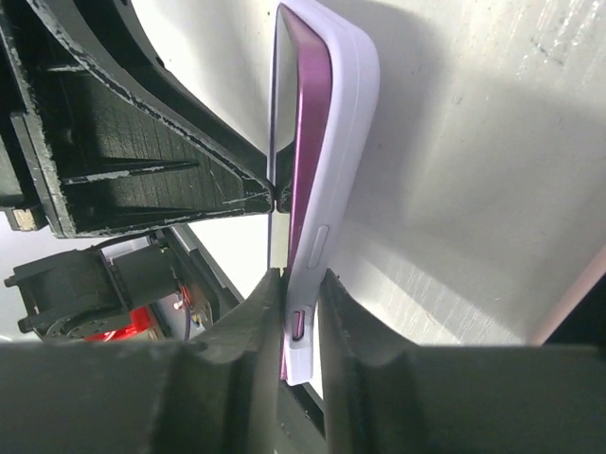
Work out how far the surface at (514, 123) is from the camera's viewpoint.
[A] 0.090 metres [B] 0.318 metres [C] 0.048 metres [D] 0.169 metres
[A]

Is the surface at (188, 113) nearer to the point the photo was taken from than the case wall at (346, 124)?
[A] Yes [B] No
[B]

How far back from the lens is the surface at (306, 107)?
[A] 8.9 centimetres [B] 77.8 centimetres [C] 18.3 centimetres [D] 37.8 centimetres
[A]

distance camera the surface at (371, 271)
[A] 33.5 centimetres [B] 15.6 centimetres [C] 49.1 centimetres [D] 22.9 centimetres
[B]

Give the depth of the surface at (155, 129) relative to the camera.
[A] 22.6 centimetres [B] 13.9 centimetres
[B]

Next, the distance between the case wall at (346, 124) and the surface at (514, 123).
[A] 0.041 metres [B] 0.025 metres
[A]

